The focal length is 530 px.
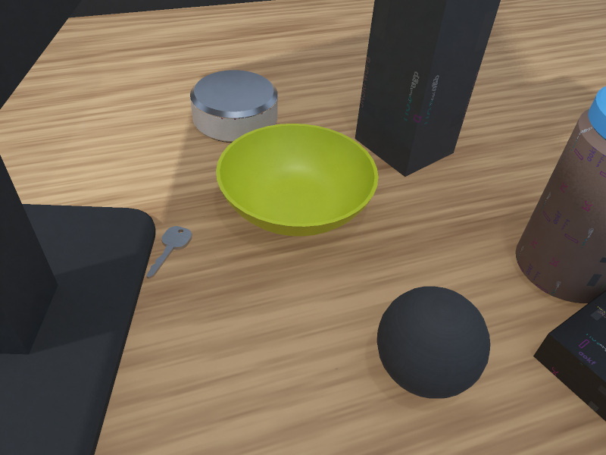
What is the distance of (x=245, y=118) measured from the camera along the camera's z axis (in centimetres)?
48.8

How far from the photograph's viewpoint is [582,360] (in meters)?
0.322

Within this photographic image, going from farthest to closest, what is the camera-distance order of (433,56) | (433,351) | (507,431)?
1. (433,56)
2. (507,431)
3. (433,351)

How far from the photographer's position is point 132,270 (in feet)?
1.244

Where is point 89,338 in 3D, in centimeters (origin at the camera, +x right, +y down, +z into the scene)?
(-13.7, 7.1, 33.8)

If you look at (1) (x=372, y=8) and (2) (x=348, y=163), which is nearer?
(2) (x=348, y=163)

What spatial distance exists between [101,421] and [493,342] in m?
0.256

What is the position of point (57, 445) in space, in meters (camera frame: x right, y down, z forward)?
(-0.135, 0.120, 0.289)

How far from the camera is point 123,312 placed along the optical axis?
13.90 inches

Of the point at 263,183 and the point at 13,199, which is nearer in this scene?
the point at 13,199

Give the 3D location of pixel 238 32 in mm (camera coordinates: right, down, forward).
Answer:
(-83, -251, 678)

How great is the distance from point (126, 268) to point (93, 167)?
13.9 cm

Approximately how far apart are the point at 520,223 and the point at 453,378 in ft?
0.677

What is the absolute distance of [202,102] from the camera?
0.493 metres

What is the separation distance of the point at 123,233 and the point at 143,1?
0.429 m

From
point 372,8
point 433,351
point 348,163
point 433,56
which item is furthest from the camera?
point 372,8

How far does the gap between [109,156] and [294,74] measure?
236 millimetres

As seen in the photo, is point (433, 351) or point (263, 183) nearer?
point (433, 351)

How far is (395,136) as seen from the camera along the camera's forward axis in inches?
18.60

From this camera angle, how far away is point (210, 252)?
0.408 metres

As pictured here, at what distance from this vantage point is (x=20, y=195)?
44.3cm

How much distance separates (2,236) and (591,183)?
347mm

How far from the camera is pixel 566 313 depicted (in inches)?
15.07
